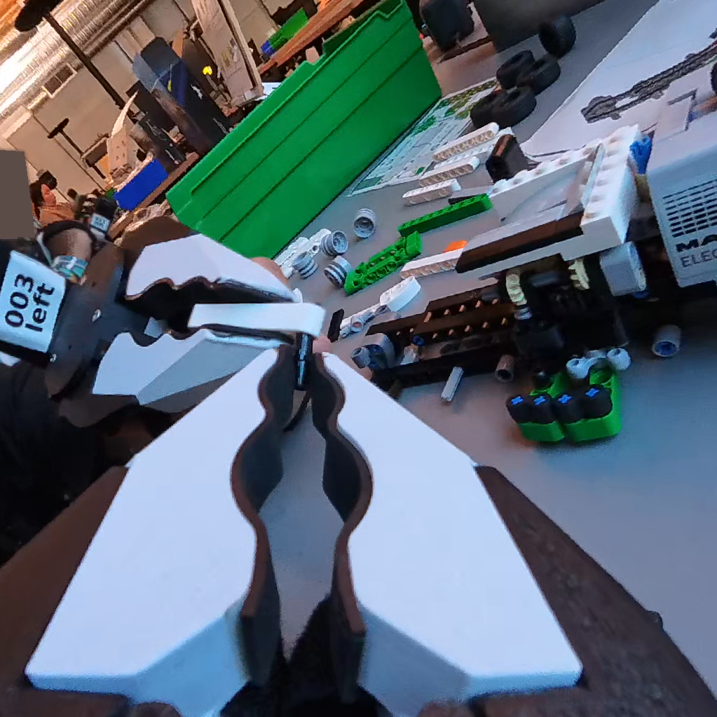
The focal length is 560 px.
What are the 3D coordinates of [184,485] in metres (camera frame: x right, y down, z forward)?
(-0.029, 0.021, 0.087)

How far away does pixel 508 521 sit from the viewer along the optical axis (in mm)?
84

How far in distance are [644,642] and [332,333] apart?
305 mm

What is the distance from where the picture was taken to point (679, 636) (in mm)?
132

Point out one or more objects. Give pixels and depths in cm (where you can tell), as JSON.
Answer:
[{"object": "green bin", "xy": [306, 151], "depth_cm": 57.1}, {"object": "white beam", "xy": [255, 319], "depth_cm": 16.3}, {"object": "small black pin", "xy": [301, 364]}]

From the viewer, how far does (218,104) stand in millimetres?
1508

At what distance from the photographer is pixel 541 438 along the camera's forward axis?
0.19m

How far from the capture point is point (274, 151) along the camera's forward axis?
1.826ft

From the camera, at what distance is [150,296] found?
20.9 cm

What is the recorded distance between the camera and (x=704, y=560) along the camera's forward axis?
0.468ft

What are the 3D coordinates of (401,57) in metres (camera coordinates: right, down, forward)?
(0.034, -0.285, 0.589)

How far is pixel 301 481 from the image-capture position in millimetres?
269
